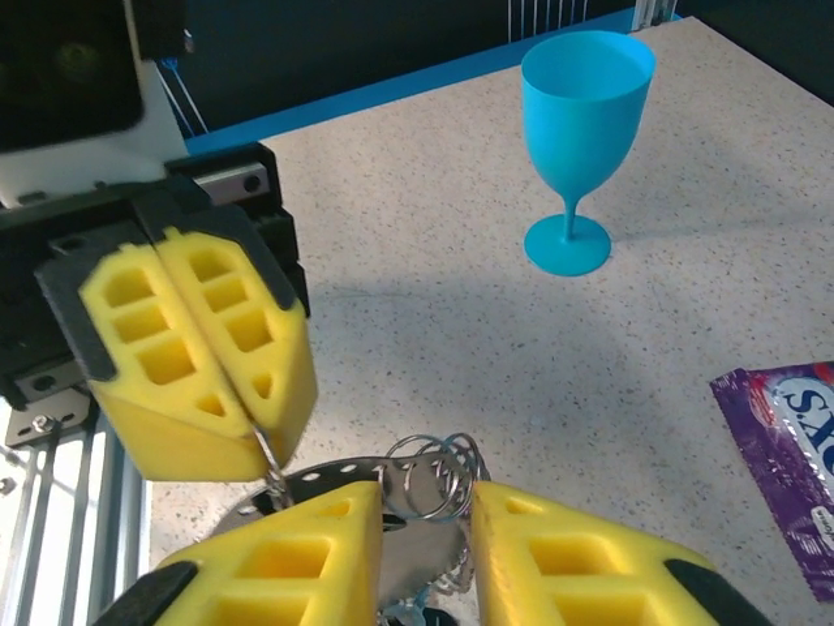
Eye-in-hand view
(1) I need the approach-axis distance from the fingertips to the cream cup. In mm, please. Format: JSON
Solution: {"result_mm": null}
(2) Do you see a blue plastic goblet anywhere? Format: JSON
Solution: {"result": true}
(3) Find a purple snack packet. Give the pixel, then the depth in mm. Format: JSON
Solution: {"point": [795, 457], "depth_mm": 302}
